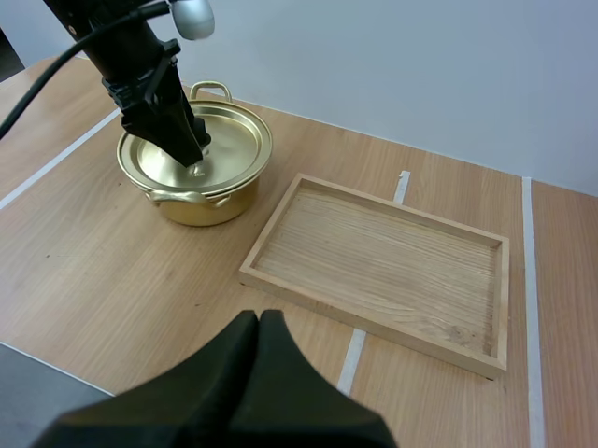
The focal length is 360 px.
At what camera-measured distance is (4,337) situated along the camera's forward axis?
0.33 m

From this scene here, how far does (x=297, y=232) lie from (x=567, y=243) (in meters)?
0.33

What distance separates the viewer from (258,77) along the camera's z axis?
1.808ft

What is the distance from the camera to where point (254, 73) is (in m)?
0.55

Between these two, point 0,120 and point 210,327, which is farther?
point 0,120

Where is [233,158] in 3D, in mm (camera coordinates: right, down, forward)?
(-75, -77, 400)

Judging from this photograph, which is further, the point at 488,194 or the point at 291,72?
the point at 291,72

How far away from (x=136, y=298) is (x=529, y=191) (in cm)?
51.2

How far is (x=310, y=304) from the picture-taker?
35.9 cm

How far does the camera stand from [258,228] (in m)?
0.43

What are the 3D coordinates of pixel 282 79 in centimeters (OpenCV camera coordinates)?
(-2.8, -22.2, 54.0)

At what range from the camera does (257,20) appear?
1.589 feet

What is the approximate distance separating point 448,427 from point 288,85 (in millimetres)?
476

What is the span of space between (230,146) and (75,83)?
15.17 inches

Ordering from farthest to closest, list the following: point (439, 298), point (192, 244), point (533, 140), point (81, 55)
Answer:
point (81, 55)
point (533, 140)
point (192, 244)
point (439, 298)

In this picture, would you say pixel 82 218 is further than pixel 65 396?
Yes

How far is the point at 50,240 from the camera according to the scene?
0.40m

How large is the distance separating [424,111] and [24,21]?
706 mm

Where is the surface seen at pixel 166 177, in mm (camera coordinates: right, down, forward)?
(-140, -52, 376)

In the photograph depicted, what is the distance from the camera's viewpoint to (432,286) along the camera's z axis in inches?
15.02

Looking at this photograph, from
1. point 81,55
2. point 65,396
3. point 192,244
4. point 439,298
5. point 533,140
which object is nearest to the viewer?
point 65,396

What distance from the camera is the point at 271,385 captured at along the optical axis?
68 millimetres

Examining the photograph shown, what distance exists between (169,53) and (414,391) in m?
0.36
